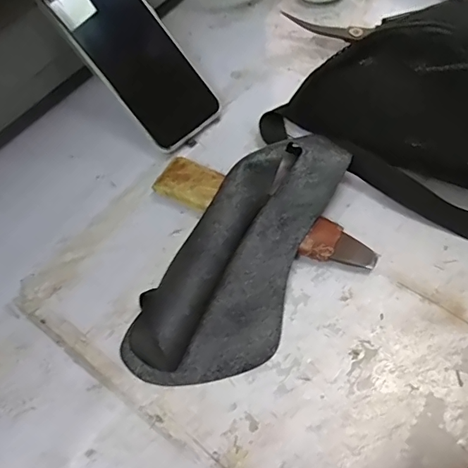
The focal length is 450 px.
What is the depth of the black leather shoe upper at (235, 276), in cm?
33.6
